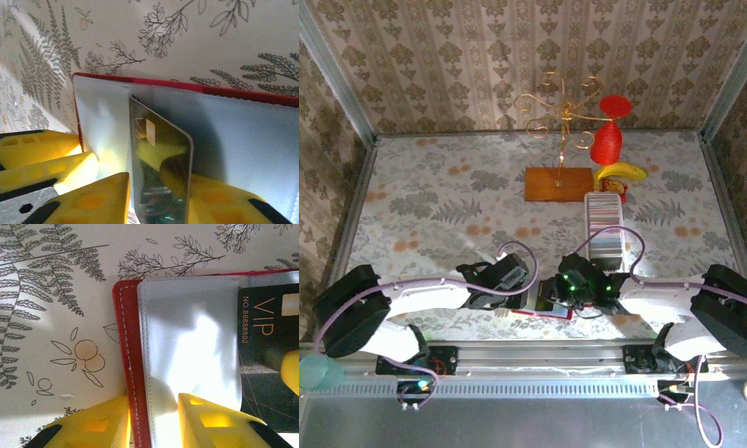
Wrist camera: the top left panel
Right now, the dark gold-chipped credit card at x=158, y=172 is 1.1cm from the gripper tips.
